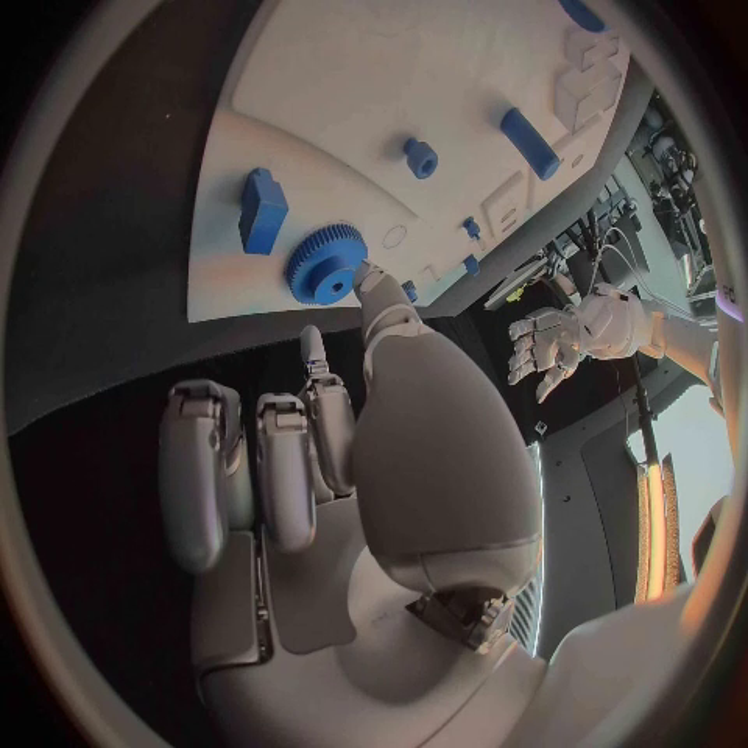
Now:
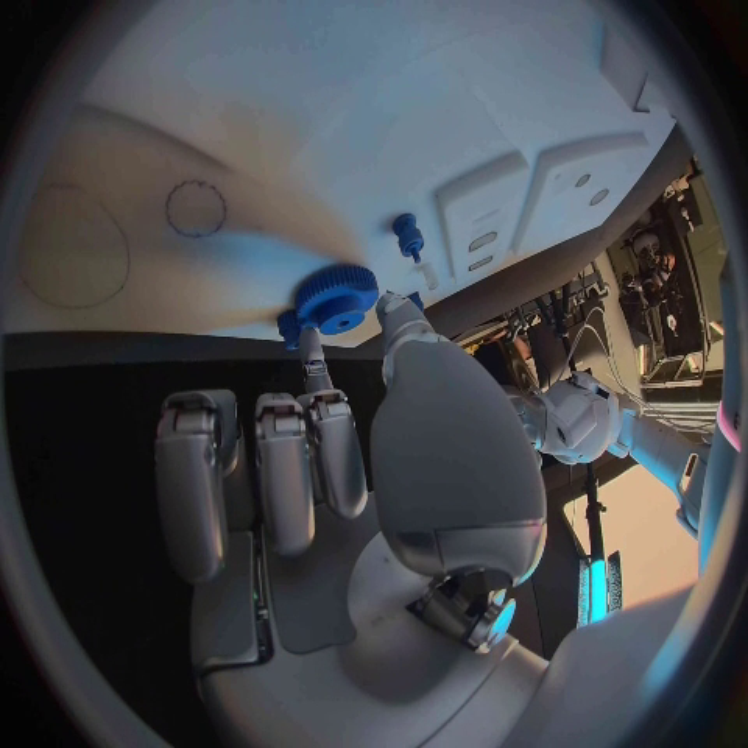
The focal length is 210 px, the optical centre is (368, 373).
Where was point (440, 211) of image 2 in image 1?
[484, 211]
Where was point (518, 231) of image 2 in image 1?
[528, 200]
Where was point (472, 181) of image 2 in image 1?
[498, 193]
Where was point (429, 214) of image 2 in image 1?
[480, 214]
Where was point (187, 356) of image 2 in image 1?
[331, 329]
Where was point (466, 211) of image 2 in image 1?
[497, 207]
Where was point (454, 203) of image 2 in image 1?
[491, 206]
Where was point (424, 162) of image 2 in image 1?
[477, 195]
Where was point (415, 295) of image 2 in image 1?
[472, 256]
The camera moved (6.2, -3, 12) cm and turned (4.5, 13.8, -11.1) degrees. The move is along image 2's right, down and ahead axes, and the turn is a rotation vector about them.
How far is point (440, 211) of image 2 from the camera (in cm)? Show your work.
Match in image 1: (484, 211)
Lens distortion: too large to triangulate
Depth ~ 10.2 cm
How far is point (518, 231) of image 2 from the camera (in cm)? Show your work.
Match in image 1: (528, 200)
Lens distortion: too large to triangulate
Depth ~ 13.7 cm
